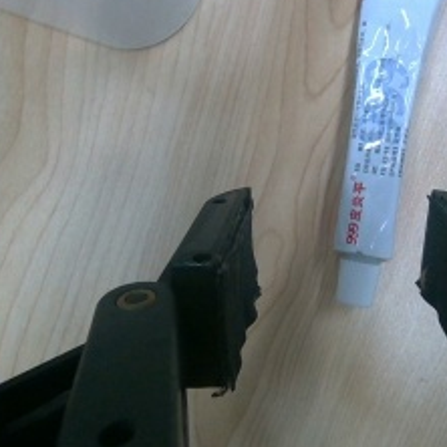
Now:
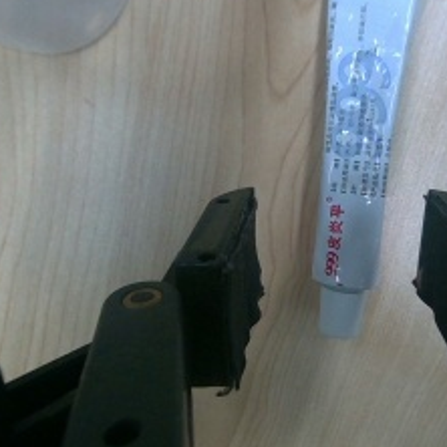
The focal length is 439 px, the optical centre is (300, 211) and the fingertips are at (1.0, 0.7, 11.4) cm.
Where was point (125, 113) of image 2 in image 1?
[180, 102]
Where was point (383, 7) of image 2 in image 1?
[404, 26]
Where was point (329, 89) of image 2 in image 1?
[357, 88]
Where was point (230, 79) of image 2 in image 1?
[272, 78]
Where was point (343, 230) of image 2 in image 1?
[363, 204]
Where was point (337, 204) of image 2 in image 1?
[359, 182]
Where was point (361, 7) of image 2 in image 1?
[386, 25]
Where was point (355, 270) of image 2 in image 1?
[374, 240]
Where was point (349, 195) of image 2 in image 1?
[370, 175]
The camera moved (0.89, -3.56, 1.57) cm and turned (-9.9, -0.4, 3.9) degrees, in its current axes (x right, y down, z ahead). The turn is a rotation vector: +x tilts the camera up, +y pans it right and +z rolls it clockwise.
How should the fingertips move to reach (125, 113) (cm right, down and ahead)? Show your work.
Same point in image 1: (180, 102)
Lens distortion: small
Corrected for the turn = (180, 102) rotated by (9.9, 0.4, -3.9) degrees = (166, 26)
Shift in y = 26 - 113 = -87 px
Pixels from centre = 26 - 211 = -185 px
Depth = (focal length * move down - pixels from centre * move ahead) / shift = (439 * (-3.56) - (-185) * 1.57) / (-87) = (-1562.84 - (-290.45)) / (-87) = -1272.39 / (-87) = 14.6 cm
Right of the camera = (x - centre x) * depth / focal length = (125 - 300) * 14.6 / 439 = -5.8 cm
Down from the camera = (y - centre y) * depth / focal length = (113 - 211) * 14.6 / 439 = -3.3 cm
From the fingertips = (right, down, depth) - fingertips = (-5.8, -3.3, 14.6) - (1.0, 0.7, 11.4) = (-6.8, -4.0, 3.2) cm
Between the fingers? no
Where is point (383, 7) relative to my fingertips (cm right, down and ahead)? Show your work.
Same point in image 1: (404, 26)
Lens distortion: small
Corrected for the turn = (404, 26) rotated by (9.9, 0.4, -3.9) degrees = (401, -80)
Shift in y = -80 - 7 = -87 px
Pixels from centre = -80 - 211 = -291 px
Depth = (focal length * move down - pixels from centre * move ahead) / shift = (439 * (-3.56) - (-291) * 1.57) / (-87) = (-1562.84 - (-456.87)) / (-87) = -1105.97 / (-87) = 12.7 cm
Right of the camera = (x - centre x) * depth / focal length = (383 - 300) * 12.7 / 439 = 2.4 cm
Down from the camera = (y - centre y) * depth / focal length = (7 - 211) * 12.7 / 439 = -5.9 cm
From the fingertips = (right, down, depth) - fingertips = (2.4, -5.9, 12.7) - (1.0, 0.7, 11.4) = (1.4, -6.6, 1.3) cm
Between the fingers? no
